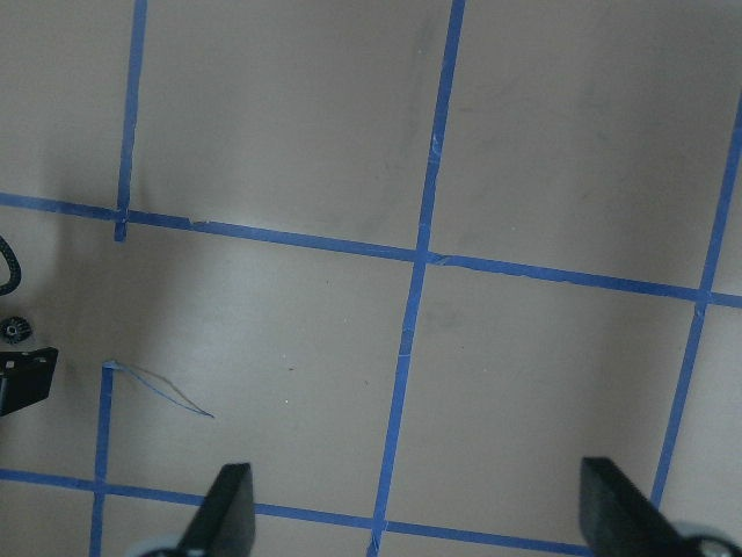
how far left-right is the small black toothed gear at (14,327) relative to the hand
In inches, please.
12.3 in to the left

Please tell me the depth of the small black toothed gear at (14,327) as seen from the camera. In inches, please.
approx. 17.6 in

